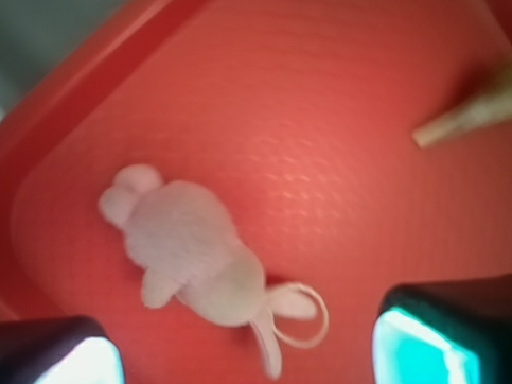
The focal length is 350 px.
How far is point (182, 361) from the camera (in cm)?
16.8
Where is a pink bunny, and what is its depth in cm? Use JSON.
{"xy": [179, 230], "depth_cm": 12.8}
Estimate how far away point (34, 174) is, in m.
0.146
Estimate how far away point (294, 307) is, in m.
0.155
